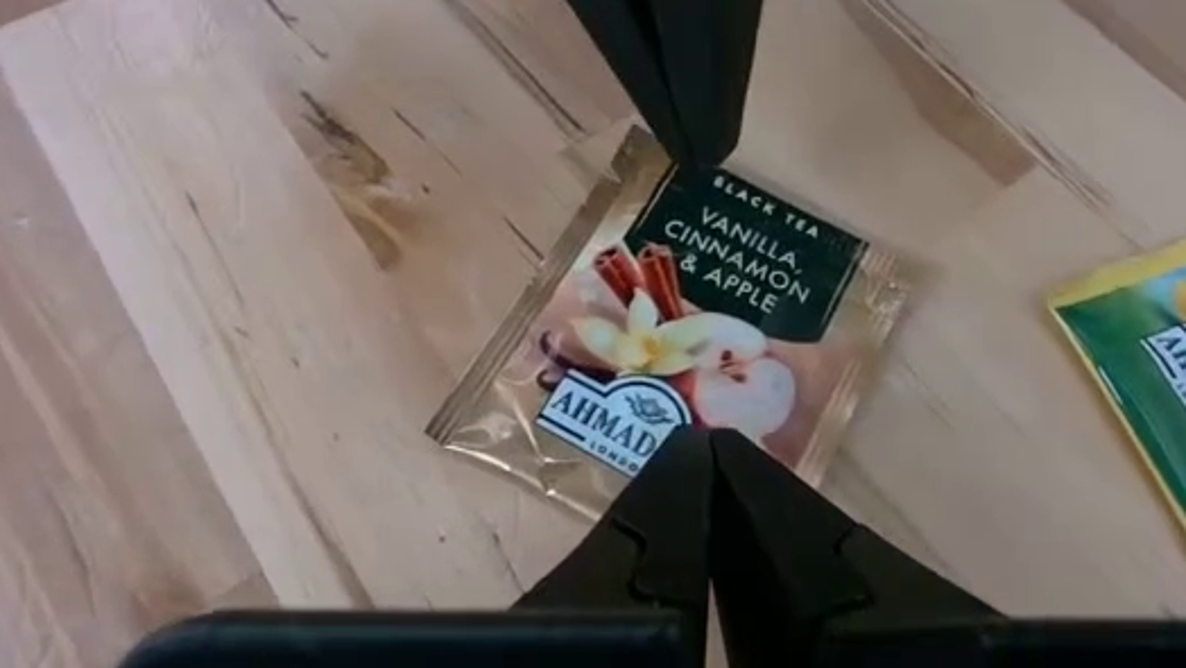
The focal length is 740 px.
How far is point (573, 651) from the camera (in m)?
0.03
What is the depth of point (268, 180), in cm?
15.1
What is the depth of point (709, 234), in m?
0.15
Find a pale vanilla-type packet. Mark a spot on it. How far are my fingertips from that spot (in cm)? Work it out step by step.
Where the fingertips would meet: at (720, 467), depth: about 11.0 cm
Pale vanilla-type packet: at (705, 313), depth: about 13.9 cm
Forward = object depth - fingertip depth = 13.9 - 11.0 = 2.9 cm
Right of the fingertips: about 0.0 cm
Down from the fingertips: about -2.4 cm
Total distance = sqrt(forward^2 + right^2 + down^2) = sqrt(2.9^2 + 0.0^2 + (-2.4)^2) = 3.8 cm
